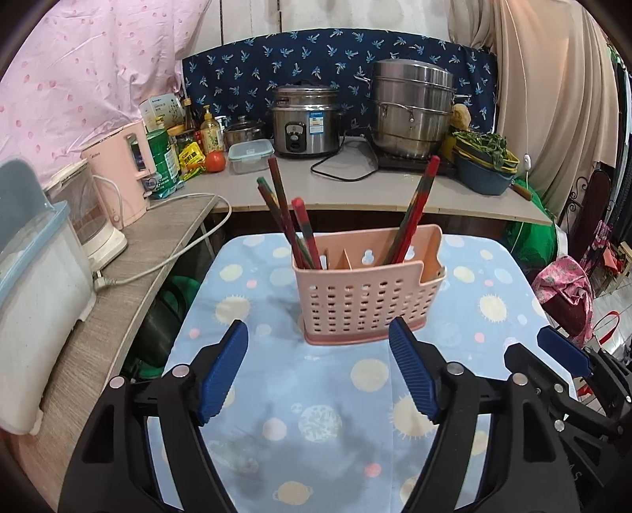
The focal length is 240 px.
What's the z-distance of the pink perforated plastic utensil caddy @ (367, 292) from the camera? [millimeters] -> 263 mm
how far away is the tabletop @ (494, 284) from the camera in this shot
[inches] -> 15.2 in
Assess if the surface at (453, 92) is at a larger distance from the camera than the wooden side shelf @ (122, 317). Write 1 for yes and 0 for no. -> 1
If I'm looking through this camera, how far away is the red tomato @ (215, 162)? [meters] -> 0.741 m
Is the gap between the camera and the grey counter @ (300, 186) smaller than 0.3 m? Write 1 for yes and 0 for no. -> 0
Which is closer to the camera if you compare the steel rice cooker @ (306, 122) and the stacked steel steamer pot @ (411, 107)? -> The stacked steel steamer pot
